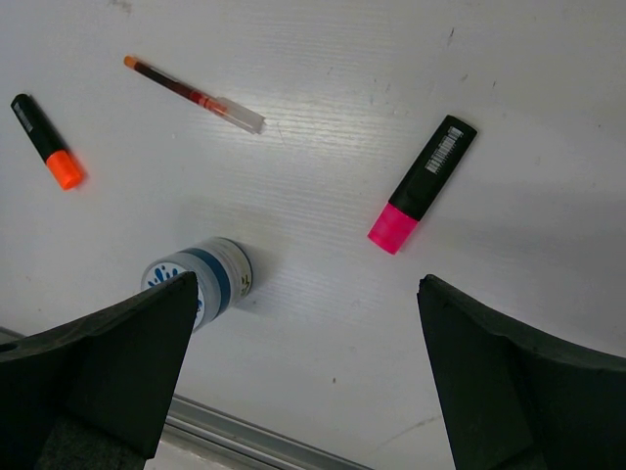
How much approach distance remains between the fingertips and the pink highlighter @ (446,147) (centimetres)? approx. 13.2 centimetres
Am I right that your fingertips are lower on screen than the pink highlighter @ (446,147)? yes
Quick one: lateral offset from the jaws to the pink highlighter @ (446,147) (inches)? 3.5 inches right
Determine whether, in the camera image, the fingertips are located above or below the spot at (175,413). above
